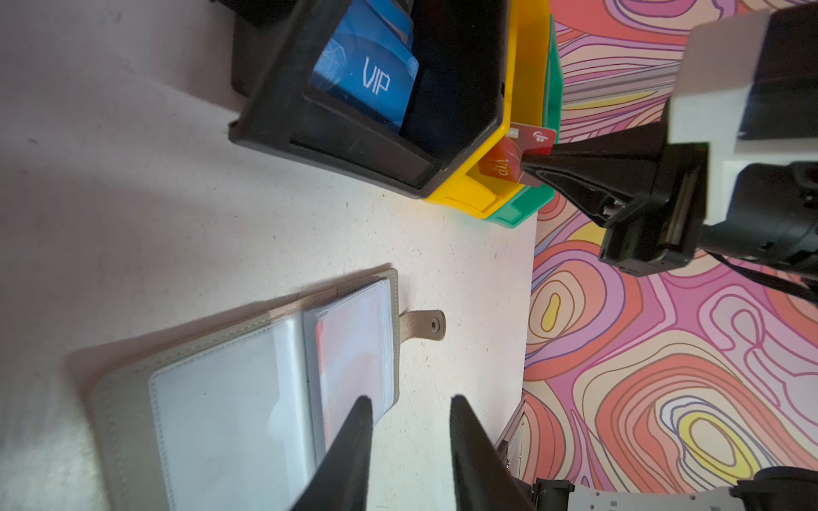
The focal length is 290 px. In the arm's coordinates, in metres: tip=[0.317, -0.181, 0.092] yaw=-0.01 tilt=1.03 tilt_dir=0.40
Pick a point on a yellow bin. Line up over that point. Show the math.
Yellow bin: at (473, 192)
Going straight down, the gripper lands at: (275, 358)
Gap right in the image ≈ 0.152 m
Gap up in the image ≈ 0.079 m
Image right, in the arm's axes = (cos(yaw), sin(yaw)) = (cos(-0.01), sin(-0.01)) = (1.000, -0.010)
Image up, in the arm's axes = (-sin(yaw), cos(yaw)) = (0.010, 1.000)
Move = gap right · image right + gap up · image up = 0.152 · (1.000, -0.010) + 0.079 · (0.010, 1.000) = (0.153, 0.077) m
Goal = tip + move = (0.317, -0.181) + (0.153, 0.077) = (0.470, -0.104) m
Distance to move = √(0.153² + 0.077²) = 0.171 m
Lined up before moving (within 0.02 m)? 0.171 ≥ 0.02, so no
